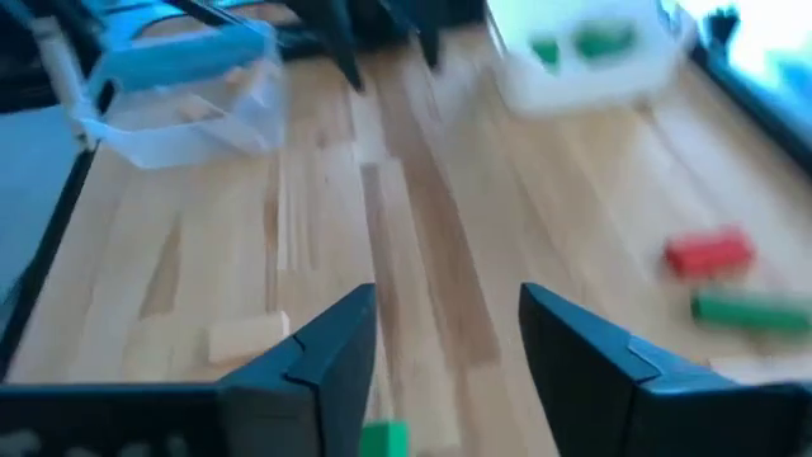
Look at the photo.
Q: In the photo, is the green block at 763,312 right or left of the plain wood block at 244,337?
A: right
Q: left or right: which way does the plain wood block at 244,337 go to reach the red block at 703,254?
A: right
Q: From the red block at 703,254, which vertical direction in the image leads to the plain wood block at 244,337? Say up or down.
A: down
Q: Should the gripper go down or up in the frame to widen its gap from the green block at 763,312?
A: up
